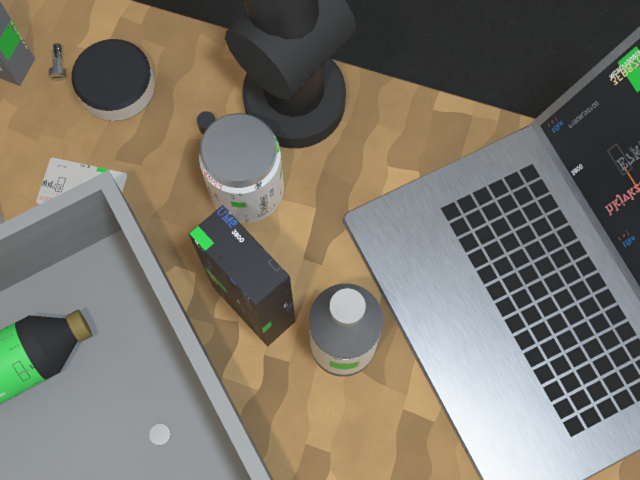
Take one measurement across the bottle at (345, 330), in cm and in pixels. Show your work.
True span ≈ 6.2 cm
Edges: (310, 330), (380, 330)
Apparent span = 380 - 310 = 70 px
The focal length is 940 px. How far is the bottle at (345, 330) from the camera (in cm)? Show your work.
Distance from the camera = focal length · true span / apparent span = 940 · 6.2 / 70 = 83.3 cm
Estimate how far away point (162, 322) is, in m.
0.954
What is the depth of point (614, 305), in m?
0.950
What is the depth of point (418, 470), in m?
0.914
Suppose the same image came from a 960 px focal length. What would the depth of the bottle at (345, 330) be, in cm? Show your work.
Distance from the camera = focal length · true span / apparent span = 960 · 6.2 / 70 = 85.0 cm
